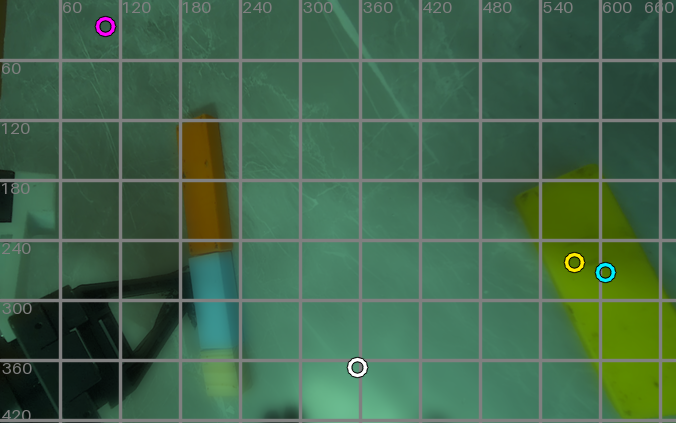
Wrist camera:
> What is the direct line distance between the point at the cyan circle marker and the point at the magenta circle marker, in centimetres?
38.3
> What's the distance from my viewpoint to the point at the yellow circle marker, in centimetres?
15.2
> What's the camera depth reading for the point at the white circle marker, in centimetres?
19.6
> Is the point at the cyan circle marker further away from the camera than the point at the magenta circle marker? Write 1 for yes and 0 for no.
0
